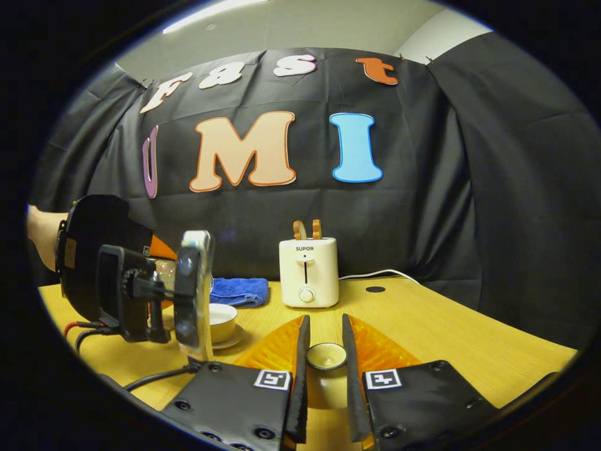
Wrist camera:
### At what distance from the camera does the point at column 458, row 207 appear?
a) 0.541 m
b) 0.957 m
a)

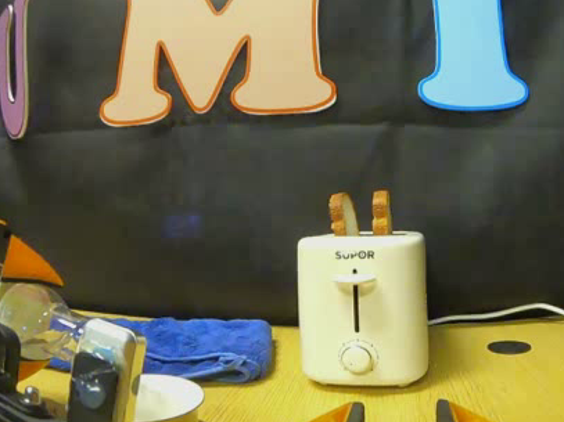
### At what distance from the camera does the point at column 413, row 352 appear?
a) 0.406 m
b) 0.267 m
a)

